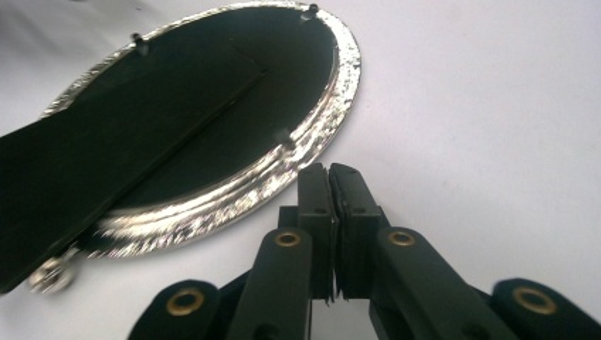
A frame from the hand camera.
Input: So how far away from us is the spot at pixel (x=399, y=228) in this picture (centimeters)? A rough figure will do. Leave out the unit.
Output: 7
Input: So how far away from us is the spot at pixel (x=549, y=82) in this picture (centimeters)? A rough figure will do. Leave out the unit.
Output: 16
Input: So how far away from us is the spot at pixel (x=209, y=72) in this picture (centimeters)? A rough figure will do. Leave out the unit.
Output: 15
Input: So how far away from us is the spot at pixel (x=274, y=71) in this picture (centimeters)? A rough figure will do. Leave out the unit.
Output: 15
